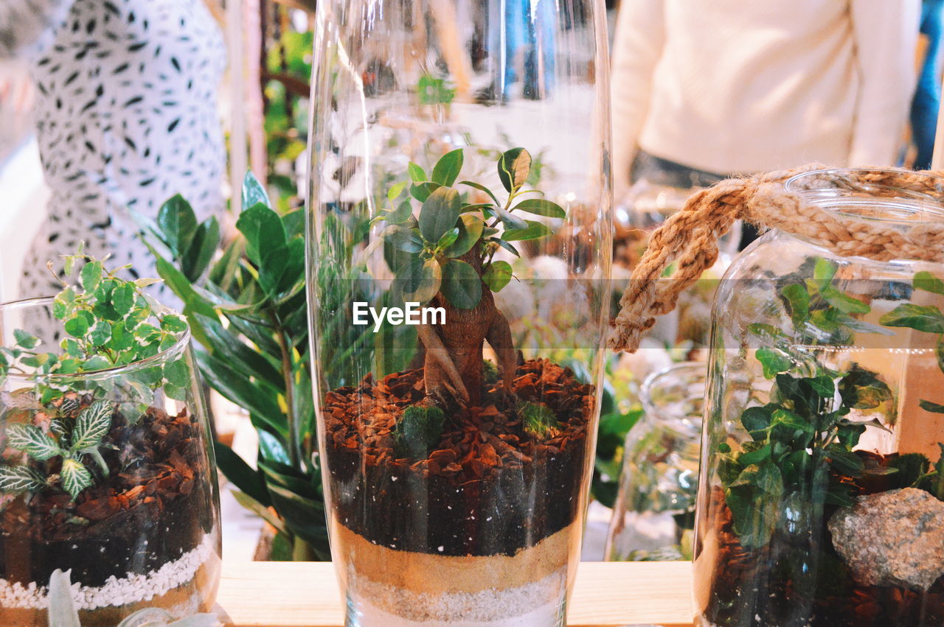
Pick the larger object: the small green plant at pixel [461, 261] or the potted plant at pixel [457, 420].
The potted plant.
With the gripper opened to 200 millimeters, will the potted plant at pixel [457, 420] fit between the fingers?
Yes.
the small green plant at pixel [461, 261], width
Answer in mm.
Approx. 88 millimeters.
